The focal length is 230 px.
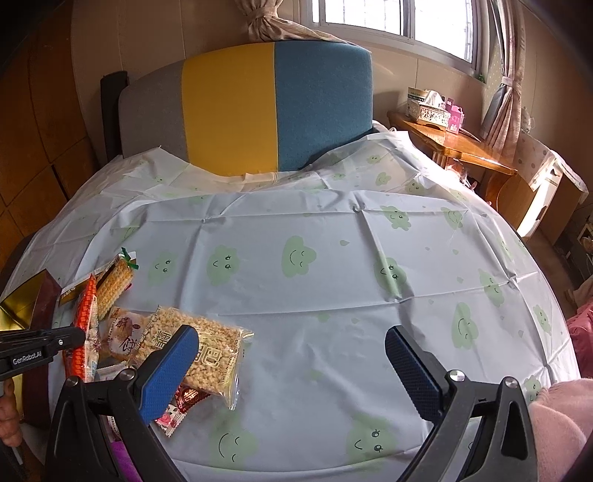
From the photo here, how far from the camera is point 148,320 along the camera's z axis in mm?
208

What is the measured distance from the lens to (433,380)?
6.1 centimetres

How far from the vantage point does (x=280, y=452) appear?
5.63 inches

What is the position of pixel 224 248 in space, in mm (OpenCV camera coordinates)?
(-93, -15, 310)

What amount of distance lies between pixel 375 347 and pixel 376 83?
120.8 centimetres

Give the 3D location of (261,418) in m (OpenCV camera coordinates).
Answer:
(-0.027, 0.143, 0.166)

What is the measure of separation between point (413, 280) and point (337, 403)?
7.01 inches

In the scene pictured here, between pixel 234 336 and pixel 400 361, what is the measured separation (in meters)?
0.158

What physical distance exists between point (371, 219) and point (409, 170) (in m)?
0.302

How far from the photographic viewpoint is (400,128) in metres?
0.799

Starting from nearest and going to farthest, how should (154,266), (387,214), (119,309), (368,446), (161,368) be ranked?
1. (161,368)
2. (368,446)
3. (119,309)
4. (154,266)
5. (387,214)

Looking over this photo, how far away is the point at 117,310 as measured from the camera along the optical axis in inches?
8.66

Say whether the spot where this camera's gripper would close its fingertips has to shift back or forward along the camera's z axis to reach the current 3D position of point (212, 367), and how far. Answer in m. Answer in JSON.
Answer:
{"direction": "forward", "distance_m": 0.045}

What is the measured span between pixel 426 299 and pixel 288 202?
26.2cm

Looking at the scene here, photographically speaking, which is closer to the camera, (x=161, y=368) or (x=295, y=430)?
(x=161, y=368)

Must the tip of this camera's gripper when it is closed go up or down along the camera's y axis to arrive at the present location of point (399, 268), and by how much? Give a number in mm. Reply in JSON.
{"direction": "up", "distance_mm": 24}

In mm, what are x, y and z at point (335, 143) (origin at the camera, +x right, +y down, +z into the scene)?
(170, -447, 790)

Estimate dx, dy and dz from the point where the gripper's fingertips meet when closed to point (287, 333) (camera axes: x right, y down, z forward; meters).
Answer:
(-0.005, 0.041, 0.098)

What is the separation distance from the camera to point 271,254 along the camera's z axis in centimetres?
30.1

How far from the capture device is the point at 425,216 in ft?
1.150

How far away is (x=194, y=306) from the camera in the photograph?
0.814ft

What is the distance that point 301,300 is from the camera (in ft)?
0.833

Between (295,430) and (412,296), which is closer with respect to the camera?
(295,430)

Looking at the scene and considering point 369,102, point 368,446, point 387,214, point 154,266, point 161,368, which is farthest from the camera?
point 369,102

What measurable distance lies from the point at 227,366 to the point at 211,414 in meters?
0.055

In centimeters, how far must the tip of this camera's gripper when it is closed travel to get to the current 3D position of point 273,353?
10.3

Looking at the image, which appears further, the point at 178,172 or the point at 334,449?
the point at 178,172
